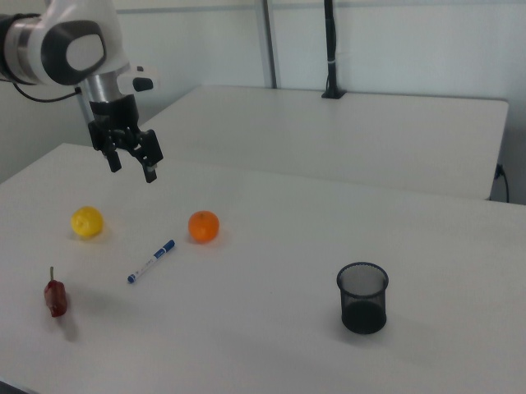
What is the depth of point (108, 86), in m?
0.806
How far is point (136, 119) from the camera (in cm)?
87.3
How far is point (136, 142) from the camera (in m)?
0.895
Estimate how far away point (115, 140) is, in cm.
90.4
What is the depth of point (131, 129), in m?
0.868
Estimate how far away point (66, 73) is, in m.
0.708
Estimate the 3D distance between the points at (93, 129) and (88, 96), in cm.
11.0
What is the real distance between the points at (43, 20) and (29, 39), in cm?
3.5
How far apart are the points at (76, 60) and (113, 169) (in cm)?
29.0
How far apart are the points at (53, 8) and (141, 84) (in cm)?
17.4
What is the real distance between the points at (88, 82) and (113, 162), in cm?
19.7
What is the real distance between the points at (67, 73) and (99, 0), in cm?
12.8
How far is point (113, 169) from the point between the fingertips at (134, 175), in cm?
4.6
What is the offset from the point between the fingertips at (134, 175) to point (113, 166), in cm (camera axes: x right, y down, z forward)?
-4.3, -1.8, 0.8
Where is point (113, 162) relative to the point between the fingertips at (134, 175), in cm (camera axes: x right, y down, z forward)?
-4.1, -2.4, 0.7
